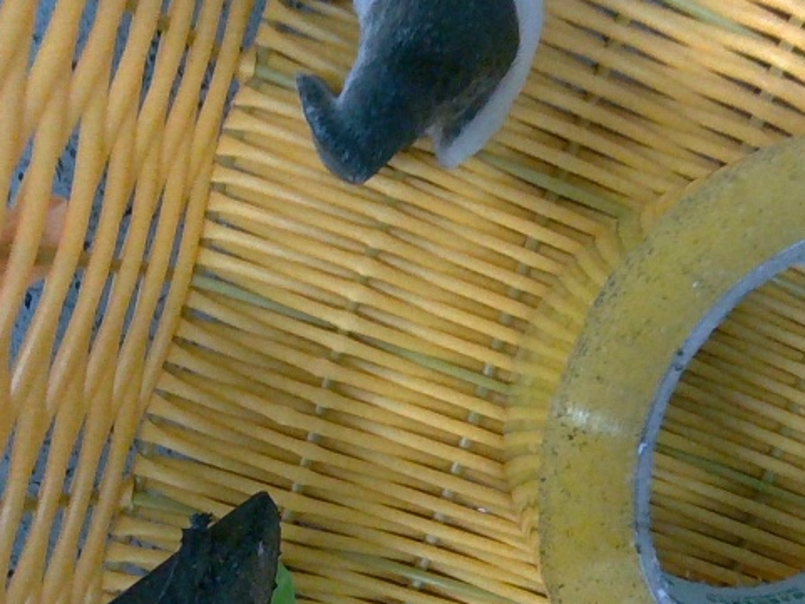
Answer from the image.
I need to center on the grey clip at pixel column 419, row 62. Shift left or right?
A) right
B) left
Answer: B) left
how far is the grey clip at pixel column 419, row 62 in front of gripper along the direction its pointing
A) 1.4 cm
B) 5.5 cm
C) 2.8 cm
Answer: C) 2.8 cm
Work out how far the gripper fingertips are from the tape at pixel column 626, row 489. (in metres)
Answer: 0.012 m
